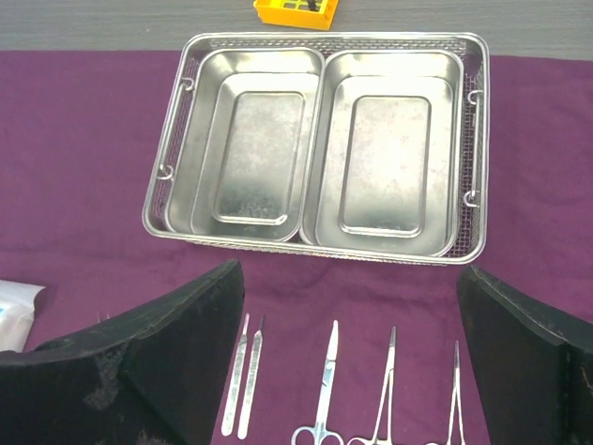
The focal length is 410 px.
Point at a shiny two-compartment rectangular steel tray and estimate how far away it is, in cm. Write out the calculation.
Location: (322, 161)
Endpoints: (160, 140), (487, 149)
Apparent span = √((487 − 160)² + (149 − 140)²) = 327 px
Real span ≈ 34.8 cm
Depth = focal length × real span ÷ apparent span = 410 × 34.8 ÷ 327 = 43.6 cm
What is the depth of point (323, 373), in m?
0.420
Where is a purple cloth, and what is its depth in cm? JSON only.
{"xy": [592, 243], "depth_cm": 42.2}
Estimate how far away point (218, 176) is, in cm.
49.5
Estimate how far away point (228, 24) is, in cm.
56.6
